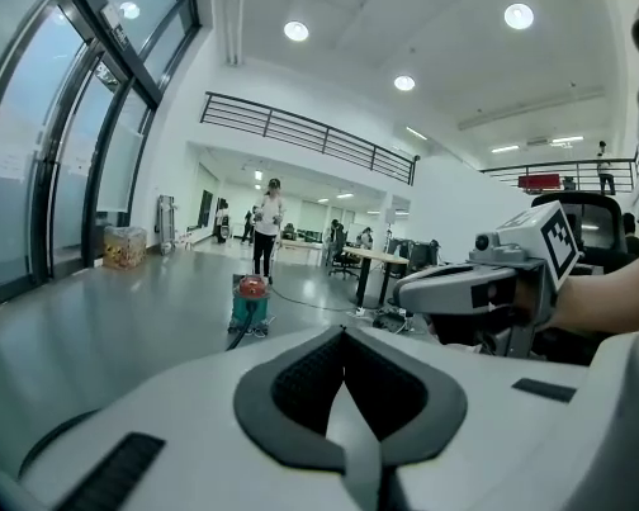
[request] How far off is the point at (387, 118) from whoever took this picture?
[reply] 18.9 ft.
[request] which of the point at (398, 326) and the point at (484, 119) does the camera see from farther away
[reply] The point at (484, 119).
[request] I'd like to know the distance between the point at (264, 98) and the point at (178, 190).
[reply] 11.5 ft.
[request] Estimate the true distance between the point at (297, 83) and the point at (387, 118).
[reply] 11.4 ft.
